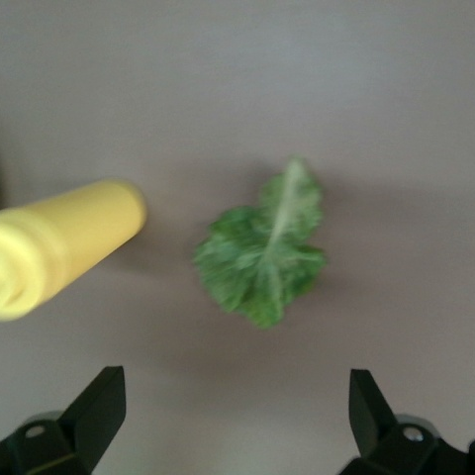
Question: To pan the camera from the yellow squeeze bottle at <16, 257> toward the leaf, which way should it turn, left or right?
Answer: right

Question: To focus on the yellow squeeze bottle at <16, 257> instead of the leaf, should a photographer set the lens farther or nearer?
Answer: nearer

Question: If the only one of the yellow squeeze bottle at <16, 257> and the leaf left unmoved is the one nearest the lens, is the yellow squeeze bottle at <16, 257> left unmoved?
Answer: yes

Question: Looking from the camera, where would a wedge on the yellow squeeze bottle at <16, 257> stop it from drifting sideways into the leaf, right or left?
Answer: right

